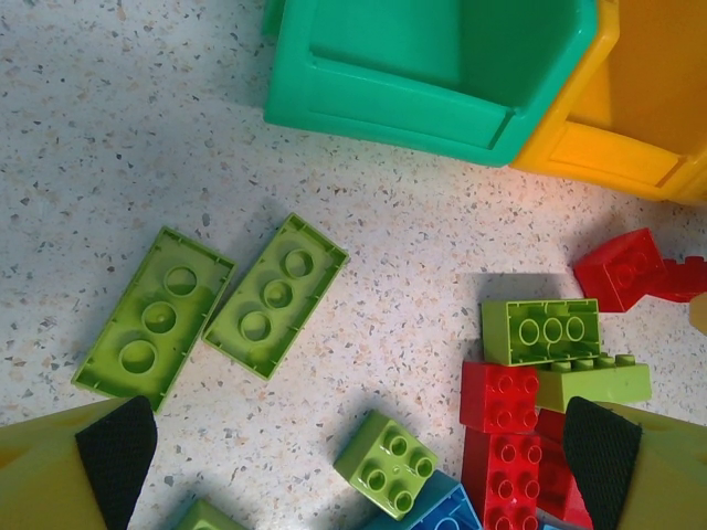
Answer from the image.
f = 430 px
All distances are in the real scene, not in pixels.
(1) Could you work out the distance between point <191, 465> and point <516, 316>? A rough figure will do.
Solution: The distance separating point <191, 465> and point <516, 316> is roughly 165 mm.
(2) depth of point <25, 108>
A rough figure will do.
Solution: From the lens, point <25, 108> is about 162 mm away.
(3) Report the depth value at point <516, 316>. A rough figure will do.
Solution: The z-distance from the camera to point <516, 316> is 219 mm.
(4) Using depth, how far is point <25, 108> from point <107, 170>? A rough figure will do.
Solution: The distance separating point <25, 108> and point <107, 170> is roughly 35 mm.
(5) What's the camera depth reading for point <191, 465>? A rough figure will do.
Solution: Along the camera's viewing axis, point <191, 465> is 171 mm out.
